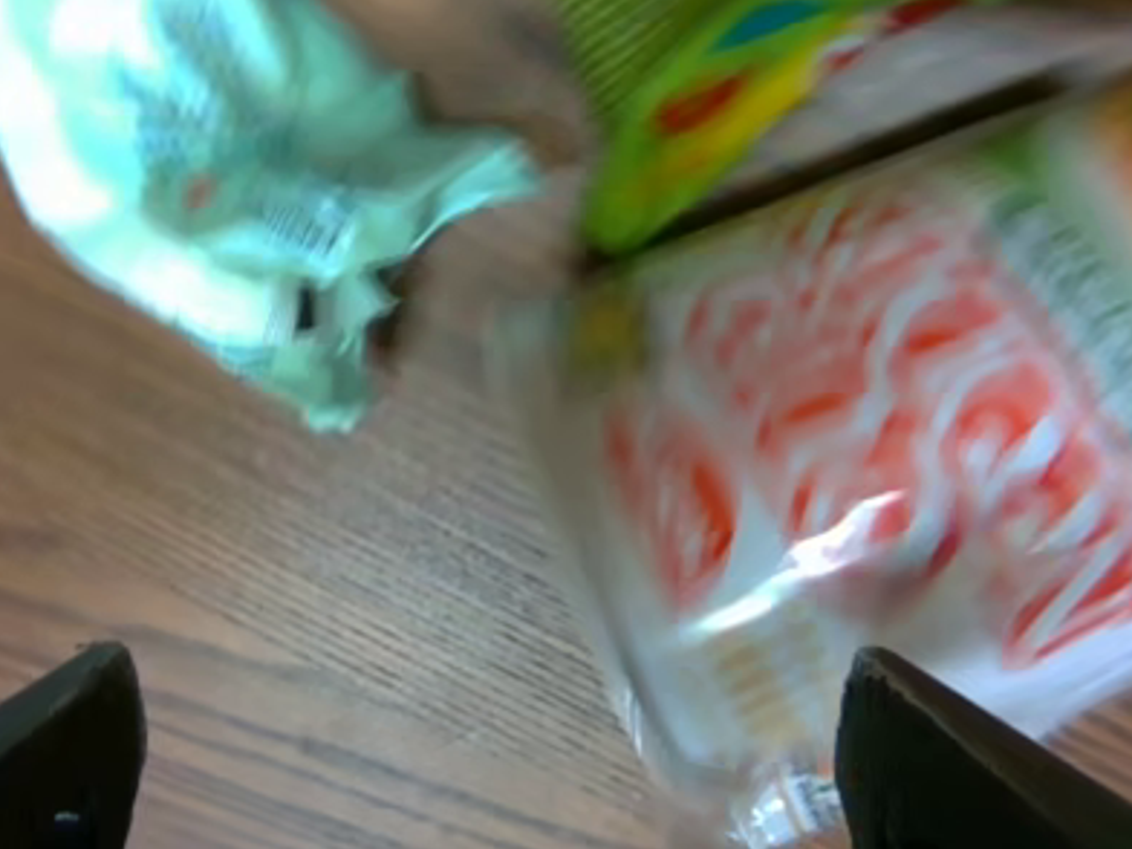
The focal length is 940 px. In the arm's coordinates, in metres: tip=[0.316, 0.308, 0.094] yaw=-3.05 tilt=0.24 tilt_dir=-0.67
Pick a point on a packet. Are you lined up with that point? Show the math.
Packet: at (235, 174)
Spot straight below the gripper: (576, 397)
Gap right in the picture: about -0.055 m
Gap up in the picture: about 0.046 m
Picture right, in the arm's axes = (cos(yaw), sin(yaw)) = (cos(-3.05), sin(-3.05)) = (-0.996, -0.091)
Picture up, in the arm's axes = (-sin(yaw), cos(yaw)) = (0.091, -0.996)
Move = gap right * picture right + gap up * picture up = -0.055 * (-0.996, -0.091) + 0.046 * (0.091, -0.996) = (0.059, -0.041) m
Target = tip + move = (0.316, 0.308) + (0.059, -0.041) = (0.375, 0.267) m
Distance to move = sqrt(0.059^2 + (-0.041)^2) = 0.072 m
Lined up (within 0.02 m)? 0.072 >= 0.02, so no
